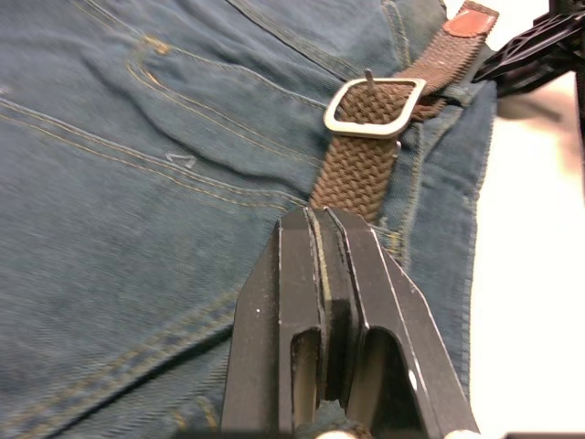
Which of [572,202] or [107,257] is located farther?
[572,202]

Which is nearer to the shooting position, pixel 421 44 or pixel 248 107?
pixel 248 107

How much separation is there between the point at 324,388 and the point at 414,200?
14.3 centimetres

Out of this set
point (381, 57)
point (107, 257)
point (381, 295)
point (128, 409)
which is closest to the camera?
point (381, 295)

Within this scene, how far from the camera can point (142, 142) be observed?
181 mm

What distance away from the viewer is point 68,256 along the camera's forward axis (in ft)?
0.47

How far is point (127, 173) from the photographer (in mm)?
169

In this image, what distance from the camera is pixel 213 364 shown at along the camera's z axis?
0.13 meters

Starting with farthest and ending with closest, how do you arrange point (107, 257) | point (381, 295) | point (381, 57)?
point (381, 57)
point (107, 257)
point (381, 295)

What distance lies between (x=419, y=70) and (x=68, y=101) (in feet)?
0.69

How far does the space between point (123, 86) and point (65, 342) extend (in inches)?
5.38

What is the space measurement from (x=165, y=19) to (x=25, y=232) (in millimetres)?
165

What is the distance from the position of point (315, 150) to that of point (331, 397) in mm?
145

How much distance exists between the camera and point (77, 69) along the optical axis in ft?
0.66

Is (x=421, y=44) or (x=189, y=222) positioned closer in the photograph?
(x=189, y=222)

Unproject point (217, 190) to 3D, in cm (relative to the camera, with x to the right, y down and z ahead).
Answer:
(-3.4, -1.3, 17.1)

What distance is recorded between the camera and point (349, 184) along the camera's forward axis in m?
0.17

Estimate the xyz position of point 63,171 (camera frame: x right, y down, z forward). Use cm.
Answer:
(-10.4, -2.2, 16.4)

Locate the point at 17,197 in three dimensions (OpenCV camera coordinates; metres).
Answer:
(-0.117, -0.009, 0.154)

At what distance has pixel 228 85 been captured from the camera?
0.21m

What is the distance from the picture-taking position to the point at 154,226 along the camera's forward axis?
15.7 centimetres

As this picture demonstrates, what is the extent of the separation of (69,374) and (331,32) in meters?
0.26

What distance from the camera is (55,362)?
12.4 cm
